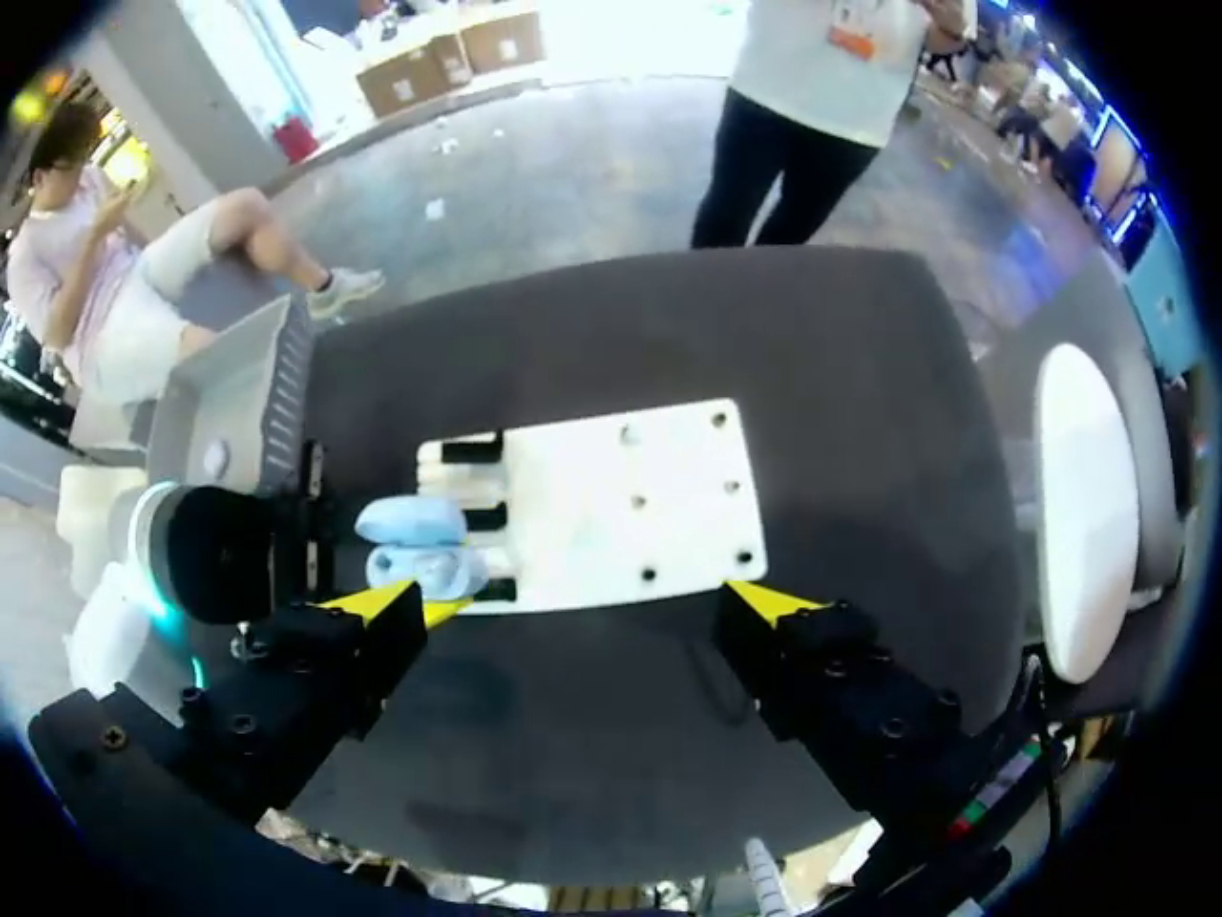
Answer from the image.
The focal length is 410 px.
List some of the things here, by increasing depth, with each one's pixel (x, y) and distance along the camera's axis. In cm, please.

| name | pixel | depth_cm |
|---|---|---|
| light blue plastic object | [442, 574] | 14.7 |
| light blue plastic object | [419, 520] | 14.8 |
| white board with holes | [619, 509] | 33.0 |

